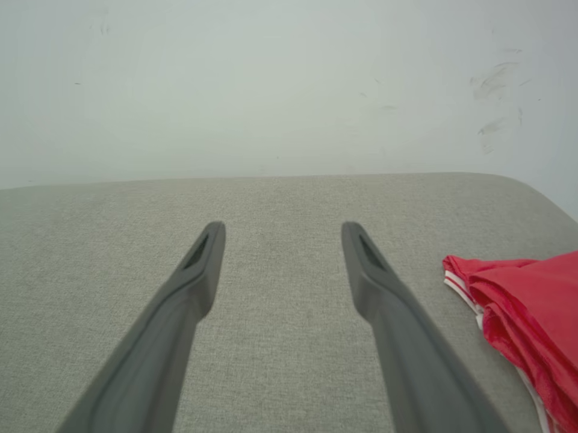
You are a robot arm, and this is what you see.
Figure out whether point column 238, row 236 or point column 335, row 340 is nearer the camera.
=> point column 335, row 340
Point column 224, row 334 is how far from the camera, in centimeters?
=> 25.3
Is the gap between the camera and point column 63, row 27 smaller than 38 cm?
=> No.
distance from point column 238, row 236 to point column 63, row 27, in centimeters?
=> 58.6
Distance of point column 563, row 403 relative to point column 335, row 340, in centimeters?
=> 15.2
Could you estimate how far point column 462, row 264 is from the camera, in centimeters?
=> 28.6
